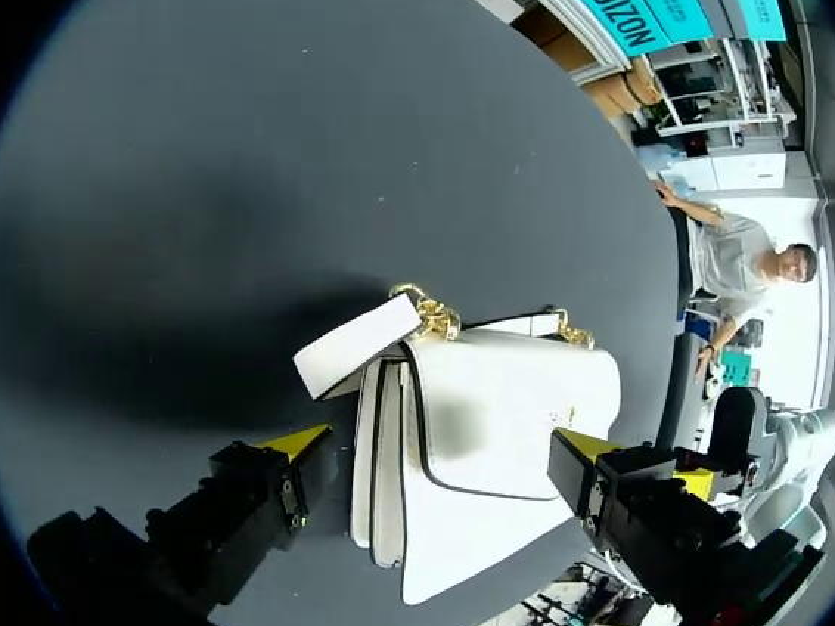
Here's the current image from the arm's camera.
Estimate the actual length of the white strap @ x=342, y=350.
Around 2.0 inches

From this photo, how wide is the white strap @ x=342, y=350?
Around 0.6 inches

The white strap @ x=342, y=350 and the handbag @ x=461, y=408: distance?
Around 2.0 inches

